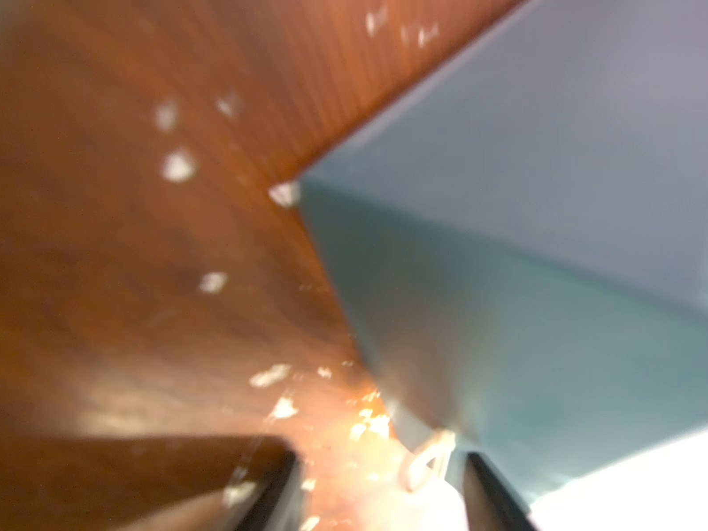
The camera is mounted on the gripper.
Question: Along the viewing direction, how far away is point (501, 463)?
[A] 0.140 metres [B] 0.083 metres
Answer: [B]

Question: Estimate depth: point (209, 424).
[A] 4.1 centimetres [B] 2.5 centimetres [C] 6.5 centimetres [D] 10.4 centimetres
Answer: [C]

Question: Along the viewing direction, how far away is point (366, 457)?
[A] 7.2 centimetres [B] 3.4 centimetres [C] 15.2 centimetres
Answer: [C]

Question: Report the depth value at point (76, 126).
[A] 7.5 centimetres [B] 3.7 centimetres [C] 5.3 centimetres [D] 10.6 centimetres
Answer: [B]

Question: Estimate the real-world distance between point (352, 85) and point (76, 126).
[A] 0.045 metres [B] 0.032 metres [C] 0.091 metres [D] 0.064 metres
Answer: [A]

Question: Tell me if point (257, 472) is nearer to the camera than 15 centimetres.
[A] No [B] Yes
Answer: [B]

